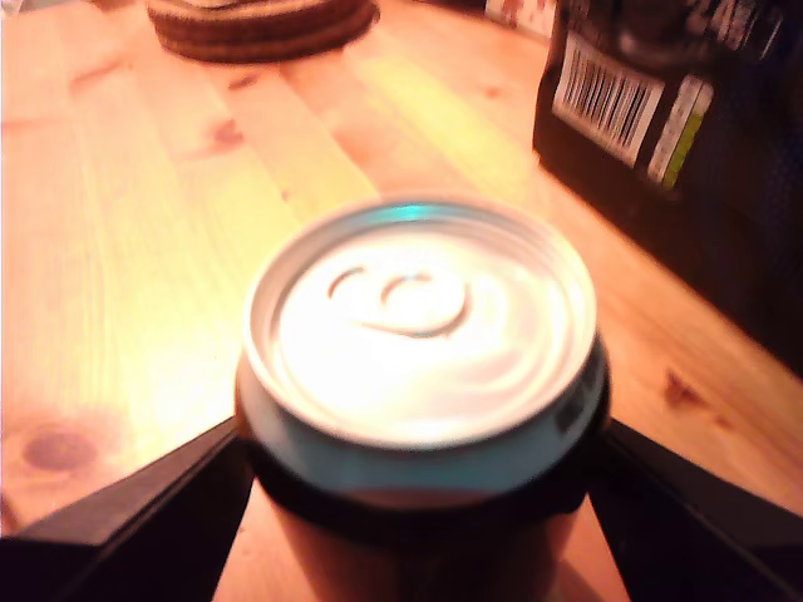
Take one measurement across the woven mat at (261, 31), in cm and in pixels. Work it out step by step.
True span ≈ 16.6 cm
Endpoints: (156, 31), (365, 31)
Apparent span = 365 − 156 = 209 px
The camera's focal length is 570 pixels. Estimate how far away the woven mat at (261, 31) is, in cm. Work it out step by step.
Depth = focal length × true span / apparent span = 570 × 16.6 / 209 = 45.3 cm
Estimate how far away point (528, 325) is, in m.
0.092
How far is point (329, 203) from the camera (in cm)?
30.0
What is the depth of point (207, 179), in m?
0.322
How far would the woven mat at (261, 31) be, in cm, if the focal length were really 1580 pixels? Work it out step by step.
Depth = focal length × true span / apparent span = 1580 × 16.6 / 209 = 125.5 cm
